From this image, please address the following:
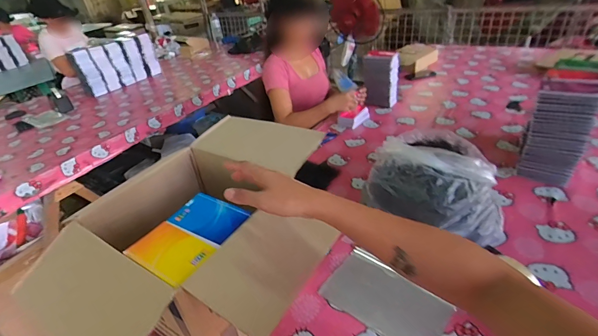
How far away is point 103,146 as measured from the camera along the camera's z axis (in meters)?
1.635

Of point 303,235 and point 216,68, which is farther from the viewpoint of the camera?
point 216,68

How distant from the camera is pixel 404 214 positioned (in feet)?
2.594

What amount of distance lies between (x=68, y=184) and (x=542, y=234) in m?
1.819

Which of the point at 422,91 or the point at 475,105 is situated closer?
the point at 475,105

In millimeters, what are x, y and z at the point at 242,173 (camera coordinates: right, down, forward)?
(-85, 9, 494)

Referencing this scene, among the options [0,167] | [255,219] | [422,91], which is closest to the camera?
[255,219]

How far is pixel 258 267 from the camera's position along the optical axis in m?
0.477

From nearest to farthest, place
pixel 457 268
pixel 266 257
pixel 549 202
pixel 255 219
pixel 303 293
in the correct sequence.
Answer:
pixel 457 268 → pixel 266 257 → pixel 255 219 → pixel 303 293 → pixel 549 202

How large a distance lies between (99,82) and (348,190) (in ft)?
6.888

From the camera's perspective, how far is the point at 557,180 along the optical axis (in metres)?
1.072

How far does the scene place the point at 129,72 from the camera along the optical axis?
2443mm

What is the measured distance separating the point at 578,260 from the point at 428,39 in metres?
2.226

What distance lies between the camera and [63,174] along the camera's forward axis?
1.471 m

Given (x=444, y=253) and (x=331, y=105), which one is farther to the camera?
(x=331, y=105)

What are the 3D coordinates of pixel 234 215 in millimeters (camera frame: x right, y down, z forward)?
(-111, 81, 565)

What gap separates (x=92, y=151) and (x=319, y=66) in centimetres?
116.2

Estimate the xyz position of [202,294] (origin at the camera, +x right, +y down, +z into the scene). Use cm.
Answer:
(-12.8, 16.9, 43.9)

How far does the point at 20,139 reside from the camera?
176.9cm

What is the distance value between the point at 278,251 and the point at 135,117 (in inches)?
65.91

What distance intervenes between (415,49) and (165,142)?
6.682 ft

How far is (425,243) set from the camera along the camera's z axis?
1.251 feet

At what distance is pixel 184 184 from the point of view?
31.61 inches
